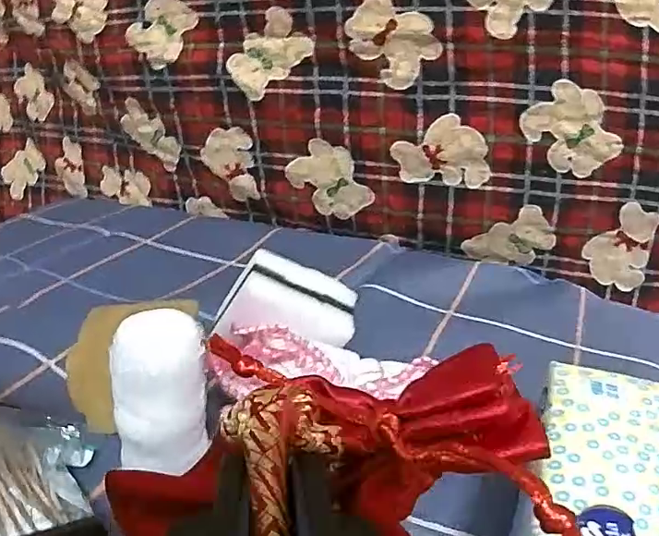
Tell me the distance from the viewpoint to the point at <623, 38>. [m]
Approximately 0.337 metres.
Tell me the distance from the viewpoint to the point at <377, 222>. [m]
Approximately 0.476 metres.
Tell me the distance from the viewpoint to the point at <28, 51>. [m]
Approximately 0.557 metres.
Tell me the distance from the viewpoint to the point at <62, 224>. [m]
Approximately 0.515 metres.
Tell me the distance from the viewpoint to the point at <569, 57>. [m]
Approximately 0.358 metres.
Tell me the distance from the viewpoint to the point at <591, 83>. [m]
Approximately 0.360 metres.
